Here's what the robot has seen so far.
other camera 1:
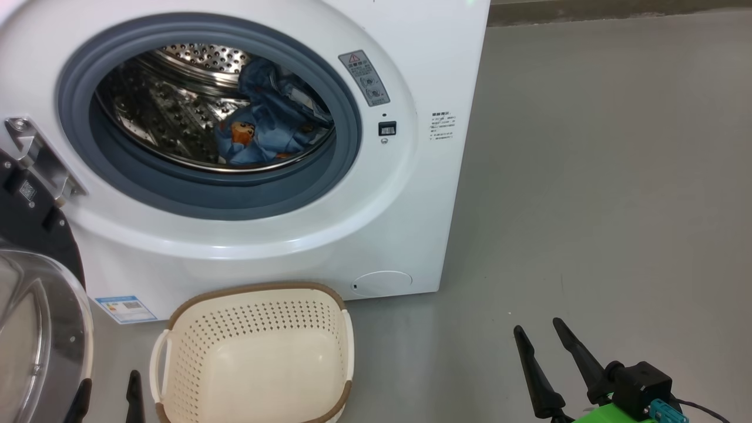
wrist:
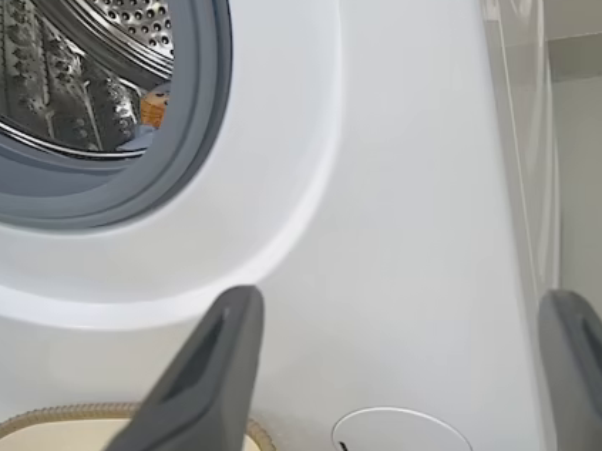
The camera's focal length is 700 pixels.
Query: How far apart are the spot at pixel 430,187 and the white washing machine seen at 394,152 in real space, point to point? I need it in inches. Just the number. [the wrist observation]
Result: 1.1
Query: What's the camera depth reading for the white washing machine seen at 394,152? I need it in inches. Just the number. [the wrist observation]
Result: 14.1
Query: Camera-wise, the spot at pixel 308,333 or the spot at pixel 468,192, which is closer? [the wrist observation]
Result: spot at pixel 468,192
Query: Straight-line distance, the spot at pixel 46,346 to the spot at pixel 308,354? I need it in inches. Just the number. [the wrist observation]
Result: 8.3
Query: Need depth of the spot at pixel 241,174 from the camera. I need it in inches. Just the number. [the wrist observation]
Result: 16.5
